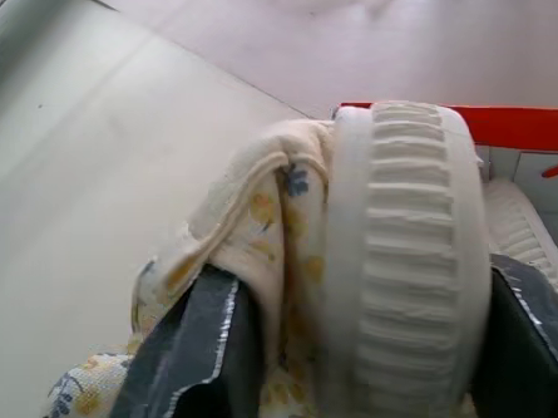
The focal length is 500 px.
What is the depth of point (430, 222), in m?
0.073
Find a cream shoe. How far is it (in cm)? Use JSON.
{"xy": [410, 255], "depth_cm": 7.2}
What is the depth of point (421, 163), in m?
0.078
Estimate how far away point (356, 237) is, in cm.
7.4
